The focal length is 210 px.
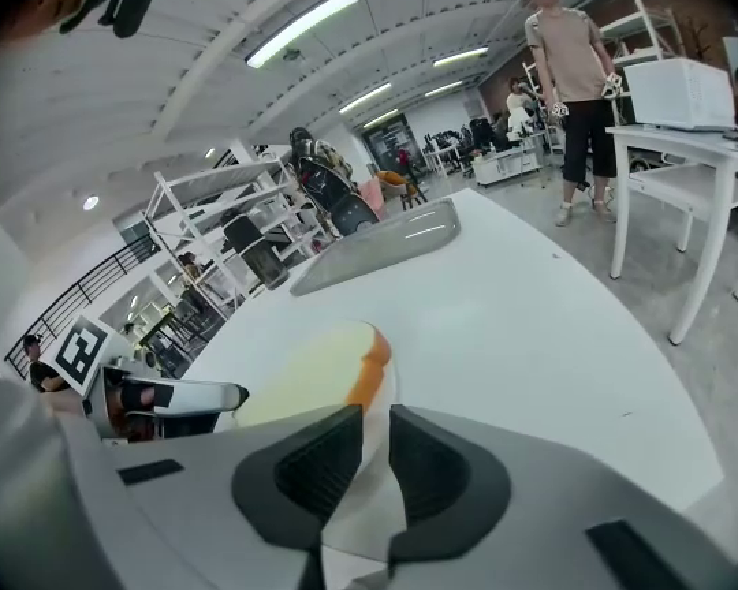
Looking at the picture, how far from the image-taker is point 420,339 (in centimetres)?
16.8

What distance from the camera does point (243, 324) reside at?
48.5cm

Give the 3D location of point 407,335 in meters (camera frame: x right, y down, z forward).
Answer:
(0.034, 0.035, 0.179)

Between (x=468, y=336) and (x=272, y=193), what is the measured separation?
3.047 metres

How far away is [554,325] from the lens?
0.363ft

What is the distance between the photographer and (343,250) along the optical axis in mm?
490

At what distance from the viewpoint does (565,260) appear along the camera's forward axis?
14.5 cm

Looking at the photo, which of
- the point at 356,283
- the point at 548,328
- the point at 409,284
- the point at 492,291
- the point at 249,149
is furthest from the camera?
the point at 249,149

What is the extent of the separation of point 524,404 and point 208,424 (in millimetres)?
233

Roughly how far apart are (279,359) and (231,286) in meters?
2.037

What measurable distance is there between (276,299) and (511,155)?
3.472 metres

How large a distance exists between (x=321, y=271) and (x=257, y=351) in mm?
208

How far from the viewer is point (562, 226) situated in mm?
1275

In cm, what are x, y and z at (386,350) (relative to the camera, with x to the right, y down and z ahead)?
(1.2, 4.0, 14.9)

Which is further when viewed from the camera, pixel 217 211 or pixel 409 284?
pixel 217 211

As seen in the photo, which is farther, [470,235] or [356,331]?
[470,235]

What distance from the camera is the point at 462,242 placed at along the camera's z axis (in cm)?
26.0

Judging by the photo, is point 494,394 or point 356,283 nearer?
point 494,394

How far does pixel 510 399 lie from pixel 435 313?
9.9cm

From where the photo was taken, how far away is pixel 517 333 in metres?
0.123

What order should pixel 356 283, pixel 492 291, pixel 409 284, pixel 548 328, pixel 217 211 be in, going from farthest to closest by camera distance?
pixel 217 211 > pixel 356 283 > pixel 409 284 > pixel 492 291 > pixel 548 328

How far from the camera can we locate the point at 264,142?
3350 millimetres

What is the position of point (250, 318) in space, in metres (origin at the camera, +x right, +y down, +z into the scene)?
(-0.296, 0.059, 0.485)
